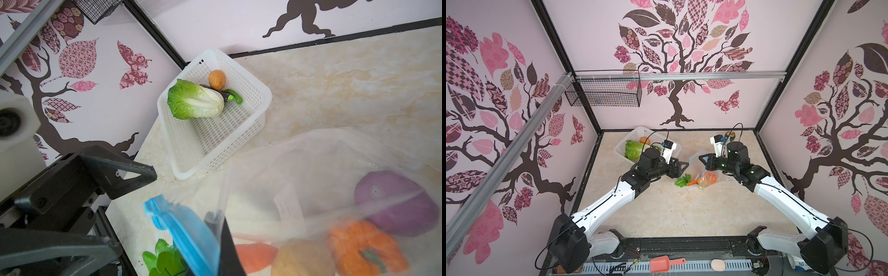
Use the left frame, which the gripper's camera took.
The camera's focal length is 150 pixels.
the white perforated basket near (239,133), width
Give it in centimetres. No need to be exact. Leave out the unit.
27

